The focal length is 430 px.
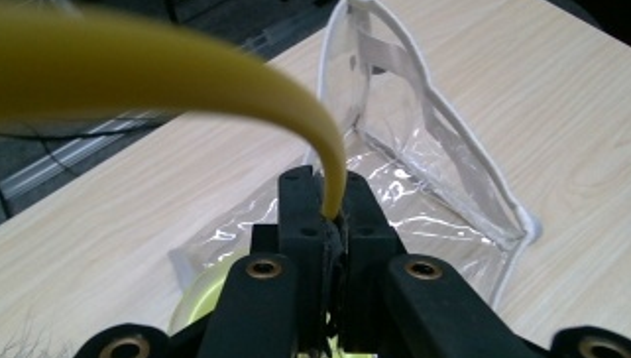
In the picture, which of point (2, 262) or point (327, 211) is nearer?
point (327, 211)

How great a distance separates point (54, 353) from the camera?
0.366m

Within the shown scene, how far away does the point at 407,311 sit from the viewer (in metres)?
0.067

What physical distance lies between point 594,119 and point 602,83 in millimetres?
57

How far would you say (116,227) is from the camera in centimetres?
42.8

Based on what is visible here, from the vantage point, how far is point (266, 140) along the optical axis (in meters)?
0.482

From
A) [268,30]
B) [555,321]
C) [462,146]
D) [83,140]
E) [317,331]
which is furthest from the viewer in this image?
[268,30]

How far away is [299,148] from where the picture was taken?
47.6cm

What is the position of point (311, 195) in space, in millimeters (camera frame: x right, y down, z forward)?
(-1, 4, 104)

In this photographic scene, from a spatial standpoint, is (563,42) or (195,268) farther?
(563,42)

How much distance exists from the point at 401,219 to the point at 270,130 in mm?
176

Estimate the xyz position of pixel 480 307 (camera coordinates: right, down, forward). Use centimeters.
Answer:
(2.4, 1.9, 6.6)

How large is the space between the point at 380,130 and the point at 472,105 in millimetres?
117

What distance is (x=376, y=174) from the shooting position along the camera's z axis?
45.6 cm

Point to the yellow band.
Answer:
(162,63)

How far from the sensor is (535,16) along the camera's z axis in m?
0.578

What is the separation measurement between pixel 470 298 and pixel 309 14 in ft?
5.053

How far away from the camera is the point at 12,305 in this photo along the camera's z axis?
386mm
